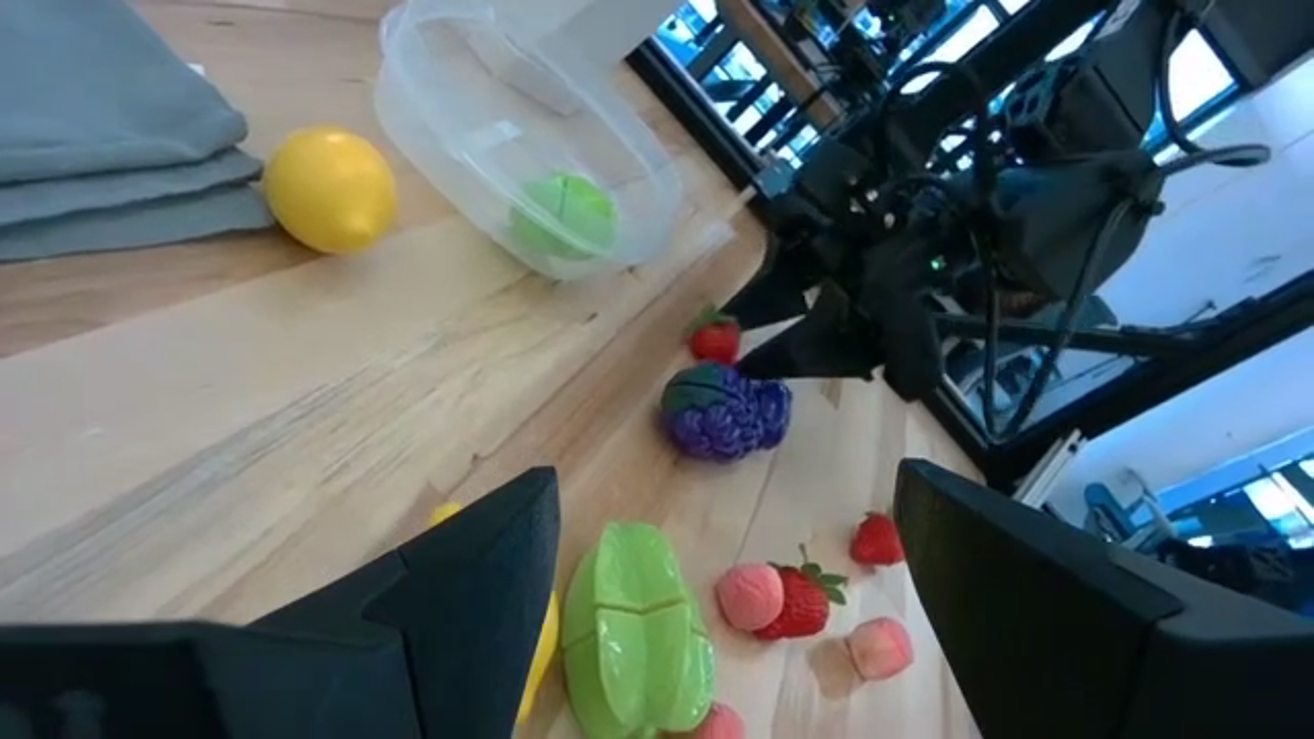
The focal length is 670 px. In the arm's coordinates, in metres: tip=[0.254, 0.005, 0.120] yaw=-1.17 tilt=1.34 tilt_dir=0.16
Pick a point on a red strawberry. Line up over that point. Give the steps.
Red strawberry: at (814, 586)
Spot straight below the gripper: (342, 735)
Offset right in the picture ~ 0.176 m
Offset up in the picture ~ 0.109 m
Picture right, in the arm's axes = (cos(yaw), sin(yaw)) = (cos(-1.17), sin(-1.17)) = (0.390, -0.921)
Picture up, in the arm's axes = (-sin(yaw), cos(yaw)) = (0.921, 0.390)
Move = offset right * picture right + offset up * picture up = 0.176 * (0.390, -0.921) + 0.109 * (0.921, 0.390) = (0.169, -0.120) m
Target = tip + move = (0.254, 0.005) + (0.169, -0.120) = (0.423, -0.115) m
Length of the move = sqrt(0.169**2 + (-0.120)**2) = 0.207 m
Lined up before the move (within 0.02 m)? 0.207 >= 0.02, so no
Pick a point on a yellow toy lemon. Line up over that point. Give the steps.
Yellow toy lemon: at (331, 185)
Spot straight below the gripper: (342, 735)
Offset right in the picture ~ -0.084 m
Offset up in the picture ~ 0.146 m
Picture right, in the arm's axes = (cos(yaw), sin(yaw)) = (cos(-1.17), sin(-1.17)) = (0.390, -0.921)
Picture up, in the arm's axes = (-sin(yaw), cos(yaw)) = (0.921, 0.390)
Move = offset right * picture right + offset up * picture up = -0.084 * (0.390, -0.921) + 0.146 * (0.921, 0.390) = (0.102, 0.134) m
Target = tip + move = (0.254, 0.005) + (0.102, 0.134) = (0.356, 0.139) m
Length of the move = sqrt(0.102**2 + 0.134**2) = 0.168 m
Lined up before the move (within 0.02 m)? 0.168 >= 0.02, so no
